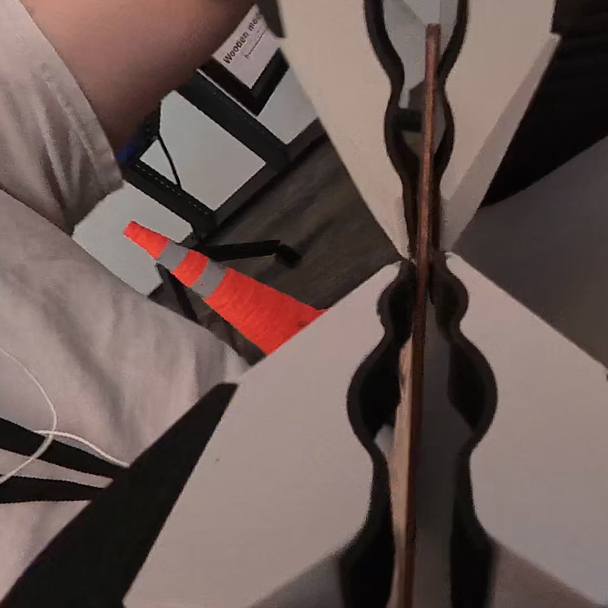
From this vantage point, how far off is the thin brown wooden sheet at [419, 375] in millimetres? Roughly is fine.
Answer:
142
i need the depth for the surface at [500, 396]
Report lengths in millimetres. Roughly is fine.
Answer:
87
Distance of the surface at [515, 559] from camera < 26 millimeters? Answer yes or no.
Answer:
No.
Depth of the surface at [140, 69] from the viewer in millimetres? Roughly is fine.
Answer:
397
